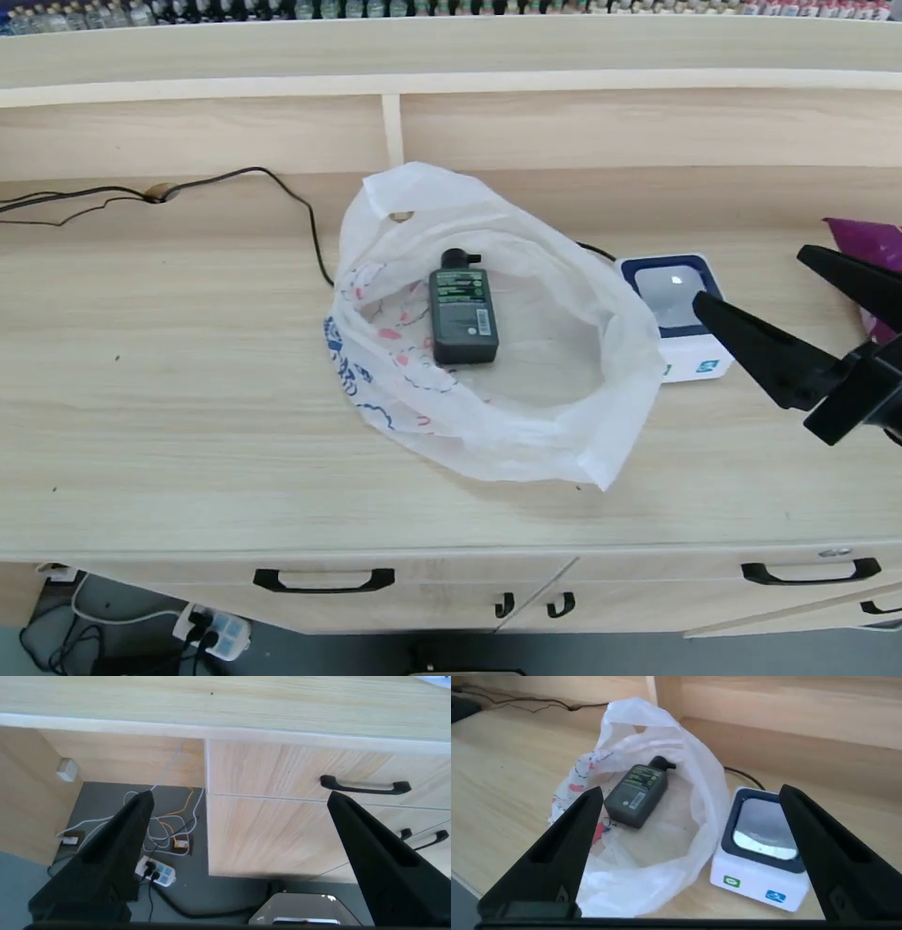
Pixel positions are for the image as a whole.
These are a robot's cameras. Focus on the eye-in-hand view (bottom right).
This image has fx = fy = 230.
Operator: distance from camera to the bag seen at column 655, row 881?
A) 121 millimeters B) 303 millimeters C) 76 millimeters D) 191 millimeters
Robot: D
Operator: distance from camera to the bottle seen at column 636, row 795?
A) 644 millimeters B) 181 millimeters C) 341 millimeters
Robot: C
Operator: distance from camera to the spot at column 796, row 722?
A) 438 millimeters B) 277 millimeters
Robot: A
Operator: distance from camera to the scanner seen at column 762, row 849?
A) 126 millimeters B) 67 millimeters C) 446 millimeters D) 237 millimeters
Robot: D
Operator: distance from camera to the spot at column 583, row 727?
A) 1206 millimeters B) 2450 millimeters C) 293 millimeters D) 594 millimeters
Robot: D
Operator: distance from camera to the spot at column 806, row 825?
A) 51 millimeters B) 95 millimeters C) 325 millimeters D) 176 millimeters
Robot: B
